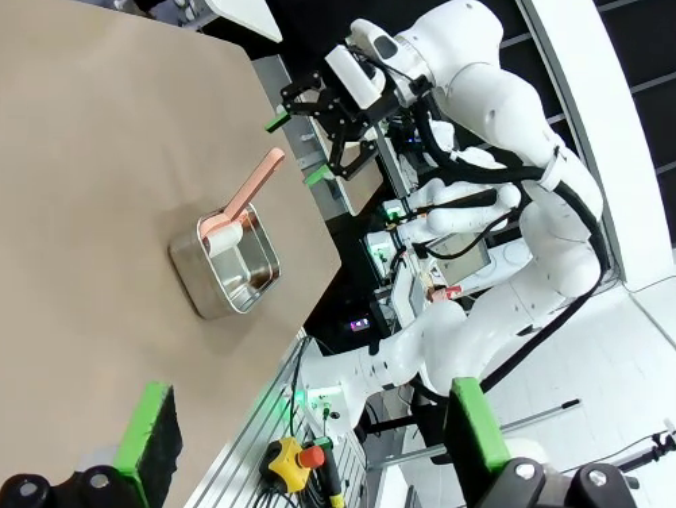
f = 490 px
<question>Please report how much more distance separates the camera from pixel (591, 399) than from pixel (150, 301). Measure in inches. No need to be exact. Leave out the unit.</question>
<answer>109</answer>
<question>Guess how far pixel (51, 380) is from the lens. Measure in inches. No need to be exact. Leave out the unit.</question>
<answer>14</answer>
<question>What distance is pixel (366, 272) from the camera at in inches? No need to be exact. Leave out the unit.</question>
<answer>86</answer>
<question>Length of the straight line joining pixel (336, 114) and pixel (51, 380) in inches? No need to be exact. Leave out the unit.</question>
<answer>18</answer>
